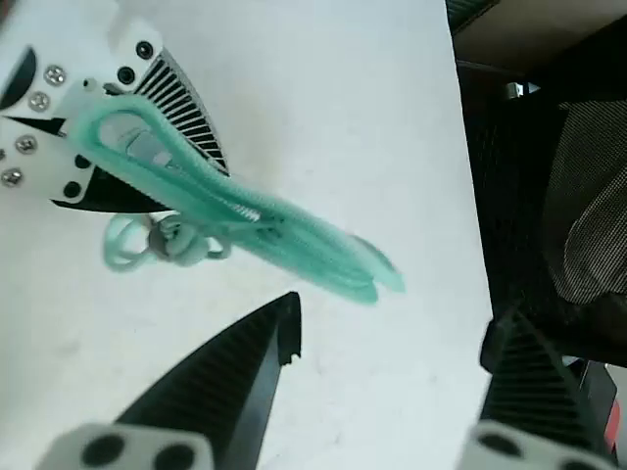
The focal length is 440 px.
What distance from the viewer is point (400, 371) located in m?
0.480

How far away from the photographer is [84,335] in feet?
0.972

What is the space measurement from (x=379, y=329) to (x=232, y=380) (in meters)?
0.390

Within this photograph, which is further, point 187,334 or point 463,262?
point 463,262

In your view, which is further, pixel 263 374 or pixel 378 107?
pixel 378 107

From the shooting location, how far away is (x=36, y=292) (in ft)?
0.929

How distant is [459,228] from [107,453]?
0.547 m

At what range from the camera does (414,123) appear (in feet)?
1.756

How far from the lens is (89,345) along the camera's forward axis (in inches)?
11.70

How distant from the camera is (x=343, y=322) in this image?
0.438m

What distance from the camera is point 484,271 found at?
23.15 inches

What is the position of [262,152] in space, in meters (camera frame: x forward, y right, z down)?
(0.398, -0.041, -0.068)

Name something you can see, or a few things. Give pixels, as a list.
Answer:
- pouch (265, 220)

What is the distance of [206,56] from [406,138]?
0.253m

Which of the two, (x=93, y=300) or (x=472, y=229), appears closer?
(x=93, y=300)

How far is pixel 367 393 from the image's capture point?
0.449 metres

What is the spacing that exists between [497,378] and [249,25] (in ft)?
1.277

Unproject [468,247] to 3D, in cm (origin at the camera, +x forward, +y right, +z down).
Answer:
(57.4, 20.7, 2.5)
